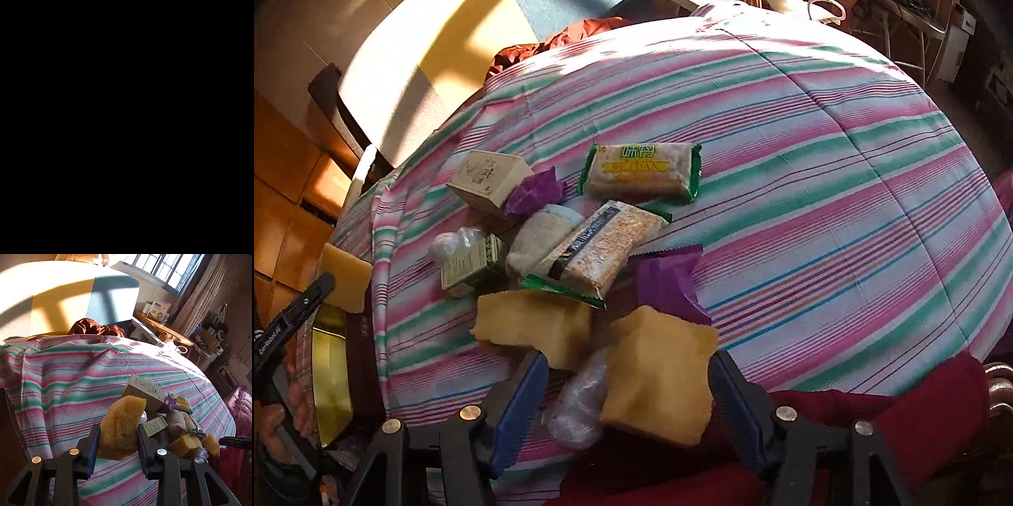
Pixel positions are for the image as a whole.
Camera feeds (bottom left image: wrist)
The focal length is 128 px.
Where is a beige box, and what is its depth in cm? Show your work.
Position in the image: (143, 394)
Edge pixels: (126, 384), (162, 405)
Apparent size = √((162 − 126)² + (405 − 384)²) = 42 px
Physical size ≈ 10.1 cm
Depth = focal length × physical size ÷ apparent size = 128 × 10.1 ÷ 42 = 30.8 cm
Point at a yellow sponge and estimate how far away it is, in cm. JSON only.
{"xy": [122, 424], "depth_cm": 11.2}
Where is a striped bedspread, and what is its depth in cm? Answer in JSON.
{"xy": [55, 377], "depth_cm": 27.6}
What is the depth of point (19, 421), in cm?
18.6
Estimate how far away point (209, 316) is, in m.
1.56
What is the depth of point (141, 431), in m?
0.10
